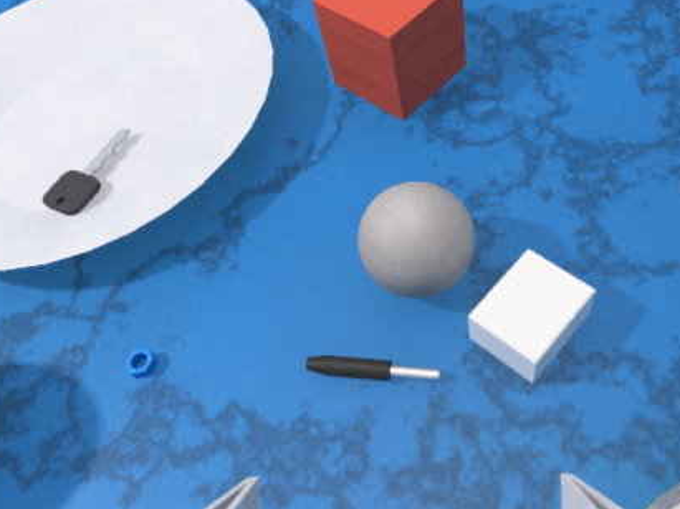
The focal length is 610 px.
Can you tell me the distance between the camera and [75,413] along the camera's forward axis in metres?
0.24

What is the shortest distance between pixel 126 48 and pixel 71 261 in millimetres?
138

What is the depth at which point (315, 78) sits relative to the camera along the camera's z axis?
0.32 m

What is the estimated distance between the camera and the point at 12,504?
22.4 centimetres

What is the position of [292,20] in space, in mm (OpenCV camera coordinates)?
(-26, -129, 345)

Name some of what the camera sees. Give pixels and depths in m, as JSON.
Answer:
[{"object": "plug", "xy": [366, 369], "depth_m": 0.215}, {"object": "plate", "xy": [62, 111], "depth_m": 0.333}, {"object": "block", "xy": [530, 314], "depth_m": 0.199}, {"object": "ball", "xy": [416, 240], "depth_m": 0.201}, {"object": "key", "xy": [83, 182], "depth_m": 0.292}, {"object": "nut", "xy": [138, 359], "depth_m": 0.243}]

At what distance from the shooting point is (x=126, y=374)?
24.3cm

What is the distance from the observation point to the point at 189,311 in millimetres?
253

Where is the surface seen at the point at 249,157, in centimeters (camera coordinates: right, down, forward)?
(-4.2, -4.5, 29.3)

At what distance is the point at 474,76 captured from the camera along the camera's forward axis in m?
0.29

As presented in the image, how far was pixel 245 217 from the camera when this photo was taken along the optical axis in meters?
0.27

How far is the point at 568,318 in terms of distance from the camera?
0.20 m
